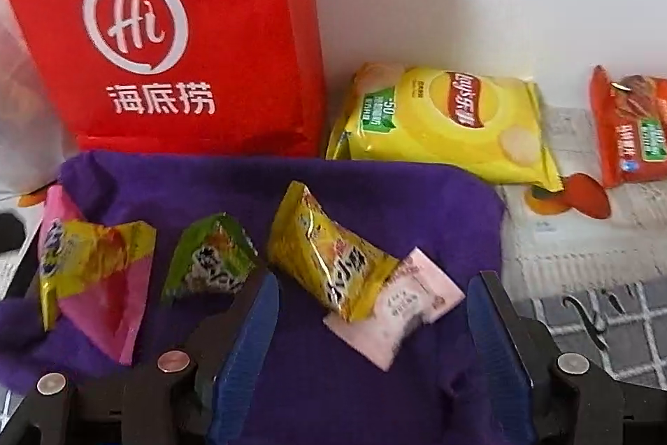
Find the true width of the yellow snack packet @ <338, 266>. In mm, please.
Roughly 44 mm.
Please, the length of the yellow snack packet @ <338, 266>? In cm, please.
Roughly 8.0 cm.
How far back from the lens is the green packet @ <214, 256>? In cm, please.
Roughly 24.3 cm.
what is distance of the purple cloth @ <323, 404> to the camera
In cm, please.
Its depth is about 22.0 cm.
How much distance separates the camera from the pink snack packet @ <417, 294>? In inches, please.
About 9.9 in.
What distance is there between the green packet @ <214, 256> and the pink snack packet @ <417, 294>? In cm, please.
Approximately 12.4 cm.
